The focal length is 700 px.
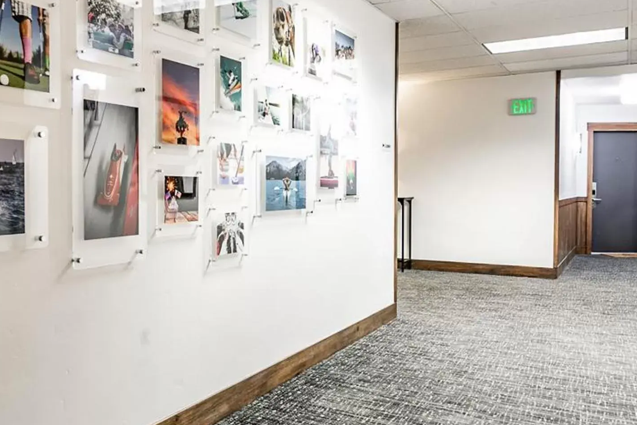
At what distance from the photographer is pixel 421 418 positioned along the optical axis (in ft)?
10.8

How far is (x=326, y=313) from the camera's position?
4406 millimetres

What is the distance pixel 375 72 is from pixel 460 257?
4.19 m

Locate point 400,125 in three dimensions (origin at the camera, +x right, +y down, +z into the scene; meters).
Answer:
(0.99, -1.09, 9.25)

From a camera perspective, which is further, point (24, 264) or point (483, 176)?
point (483, 176)

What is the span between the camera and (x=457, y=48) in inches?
275

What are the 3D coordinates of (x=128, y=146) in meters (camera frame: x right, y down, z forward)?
(-0.70, -0.25, 2.53)

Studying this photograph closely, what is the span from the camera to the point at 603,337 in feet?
17.1

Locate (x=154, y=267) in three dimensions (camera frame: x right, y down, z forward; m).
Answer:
(-0.65, 0.22, 2.70)

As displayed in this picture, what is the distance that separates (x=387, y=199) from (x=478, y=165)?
3.54 m

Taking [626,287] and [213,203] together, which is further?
[626,287]

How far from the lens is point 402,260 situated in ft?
29.9

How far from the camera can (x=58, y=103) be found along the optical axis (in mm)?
2183

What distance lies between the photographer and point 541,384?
3.94 meters

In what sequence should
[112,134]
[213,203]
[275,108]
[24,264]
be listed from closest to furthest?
[24,264], [112,134], [213,203], [275,108]

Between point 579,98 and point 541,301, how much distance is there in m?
5.21

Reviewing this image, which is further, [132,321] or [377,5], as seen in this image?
[377,5]

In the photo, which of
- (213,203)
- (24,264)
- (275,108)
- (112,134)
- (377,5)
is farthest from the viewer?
(377,5)

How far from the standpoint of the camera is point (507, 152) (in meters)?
8.73

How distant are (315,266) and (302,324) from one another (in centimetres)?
38

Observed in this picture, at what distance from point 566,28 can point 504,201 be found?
2789 mm

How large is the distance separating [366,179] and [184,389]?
2608 mm

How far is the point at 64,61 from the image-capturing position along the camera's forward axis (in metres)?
2.22
